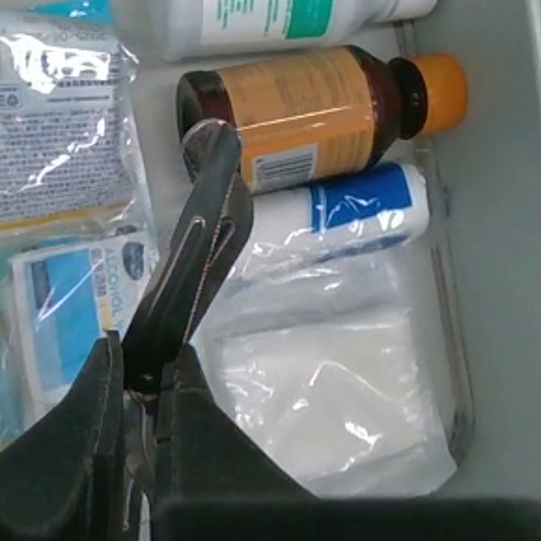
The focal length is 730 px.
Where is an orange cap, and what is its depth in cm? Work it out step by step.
Pixel: (441, 71)
Edges: (436, 54), (446, 129)
Size in the image = sqrt((446 - 436)**2 + (129 - 54)**2) = 76 px
Actual size ~ 2.7 cm
Depth = focal length * actual size / size in the image = 730 * 2.7 / 76 = 25.9 cm
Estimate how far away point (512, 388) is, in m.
0.278
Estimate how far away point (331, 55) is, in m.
0.249
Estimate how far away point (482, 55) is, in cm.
24.8
